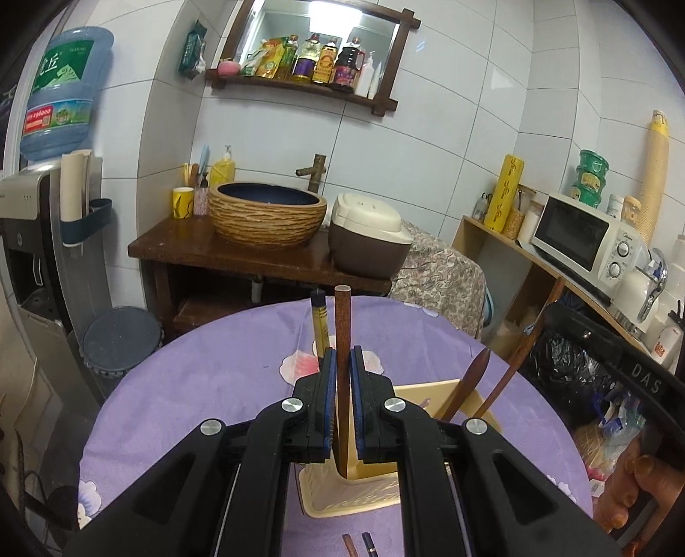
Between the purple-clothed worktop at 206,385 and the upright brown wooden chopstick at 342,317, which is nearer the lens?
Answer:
The upright brown wooden chopstick.
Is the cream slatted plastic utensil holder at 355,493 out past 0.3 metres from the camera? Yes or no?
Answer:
No.
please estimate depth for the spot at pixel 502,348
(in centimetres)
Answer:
About 97.6 centimetres.
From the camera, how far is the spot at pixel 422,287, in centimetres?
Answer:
About 76.6 centimetres.
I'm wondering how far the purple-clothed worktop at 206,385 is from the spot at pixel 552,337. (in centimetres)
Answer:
About 85.8 centimetres.
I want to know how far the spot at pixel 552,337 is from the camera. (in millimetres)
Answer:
About 593 millimetres.
